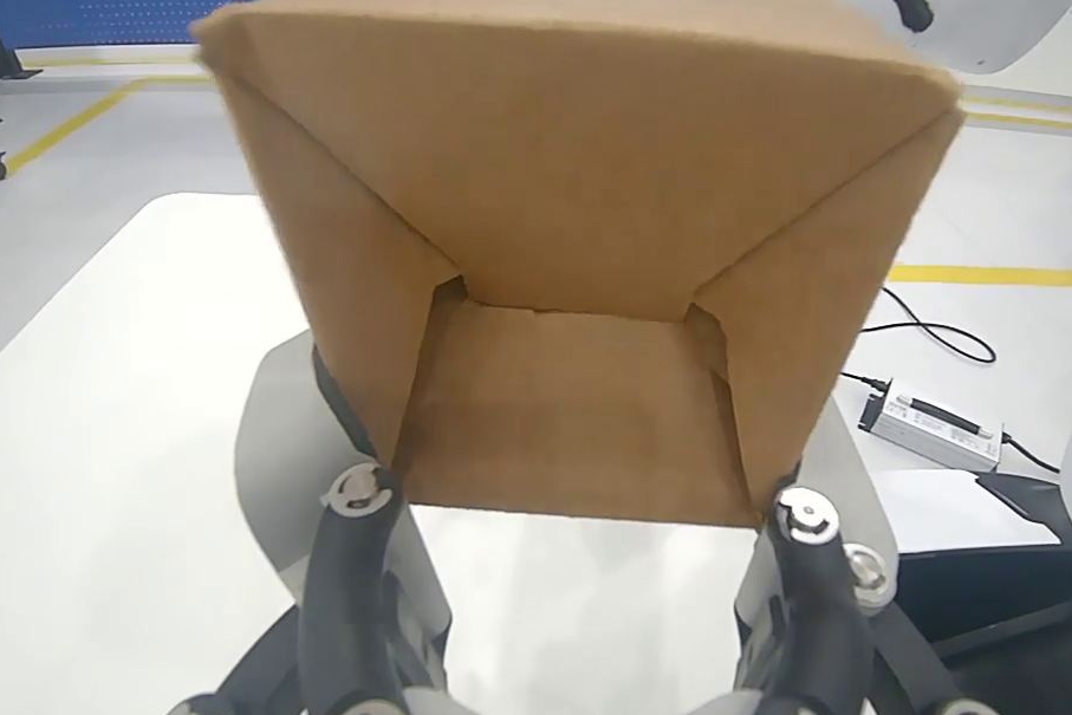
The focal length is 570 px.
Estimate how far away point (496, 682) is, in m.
0.282
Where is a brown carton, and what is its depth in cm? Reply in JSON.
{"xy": [591, 222], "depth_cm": 8.4}
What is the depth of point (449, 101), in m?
0.068
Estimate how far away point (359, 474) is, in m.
0.090
